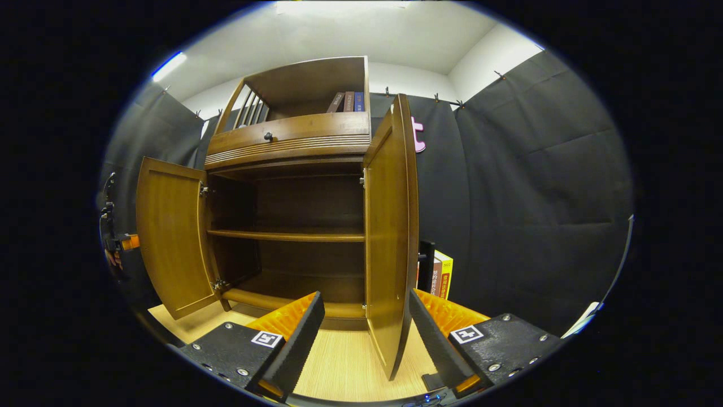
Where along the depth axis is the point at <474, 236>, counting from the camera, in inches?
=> The camera is 39.3 inches from the point at <474, 236>.
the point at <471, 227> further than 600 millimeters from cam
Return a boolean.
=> True
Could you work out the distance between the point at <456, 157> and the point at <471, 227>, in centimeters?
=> About 54.0 centimeters apart.
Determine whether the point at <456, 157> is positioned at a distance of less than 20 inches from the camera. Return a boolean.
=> False
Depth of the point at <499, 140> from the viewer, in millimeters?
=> Looks like 789 millimeters.
